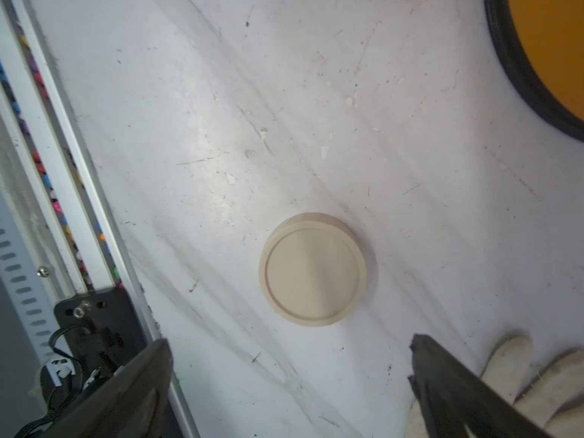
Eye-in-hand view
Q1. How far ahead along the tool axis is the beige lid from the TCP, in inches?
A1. 3.5 in

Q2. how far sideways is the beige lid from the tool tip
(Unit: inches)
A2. Right 0.6 in

